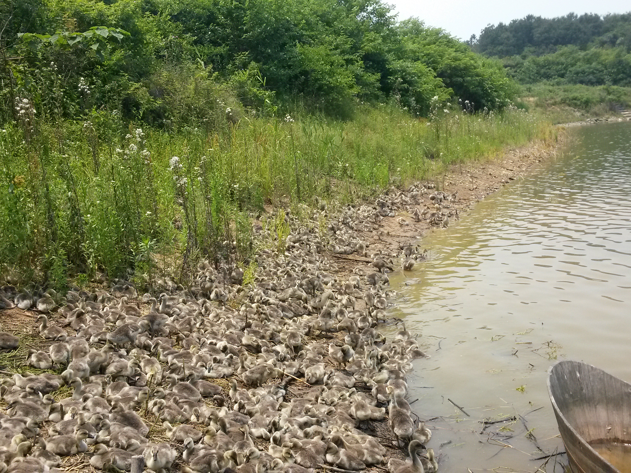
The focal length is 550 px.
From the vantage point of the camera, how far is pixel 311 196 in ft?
36.6

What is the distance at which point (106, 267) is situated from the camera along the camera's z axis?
246 inches

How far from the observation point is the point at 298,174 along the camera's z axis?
10914 mm

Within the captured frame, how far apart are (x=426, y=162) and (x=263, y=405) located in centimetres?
1321

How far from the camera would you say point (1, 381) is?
4025 millimetres

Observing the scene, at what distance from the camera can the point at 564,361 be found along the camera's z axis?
4358 mm

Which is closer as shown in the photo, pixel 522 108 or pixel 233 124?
pixel 233 124

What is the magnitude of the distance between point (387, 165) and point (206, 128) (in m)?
5.10

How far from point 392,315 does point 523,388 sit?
7.47 ft

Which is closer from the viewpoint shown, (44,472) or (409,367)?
(44,472)

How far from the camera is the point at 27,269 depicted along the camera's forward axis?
5685 millimetres

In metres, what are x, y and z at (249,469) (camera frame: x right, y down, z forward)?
(-0.44, 1.55, 3.63)

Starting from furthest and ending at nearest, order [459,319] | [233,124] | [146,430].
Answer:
1. [233,124]
2. [459,319]
3. [146,430]

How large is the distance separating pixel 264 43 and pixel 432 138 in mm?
6960

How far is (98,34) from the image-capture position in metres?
7.60

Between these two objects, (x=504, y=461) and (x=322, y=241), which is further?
(x=322, y=241)

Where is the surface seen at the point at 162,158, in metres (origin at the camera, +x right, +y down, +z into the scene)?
(-2.86, -1.46, 10.18)

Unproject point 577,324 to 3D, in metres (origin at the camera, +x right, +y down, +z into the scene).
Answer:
(3.23, 1.09, 6.73)

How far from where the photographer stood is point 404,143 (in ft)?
55.4

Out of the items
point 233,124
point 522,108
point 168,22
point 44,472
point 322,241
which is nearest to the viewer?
point 44,472

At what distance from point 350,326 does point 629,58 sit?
89.0 m

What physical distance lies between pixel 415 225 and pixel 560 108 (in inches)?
2276

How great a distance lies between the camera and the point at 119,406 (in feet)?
13.0
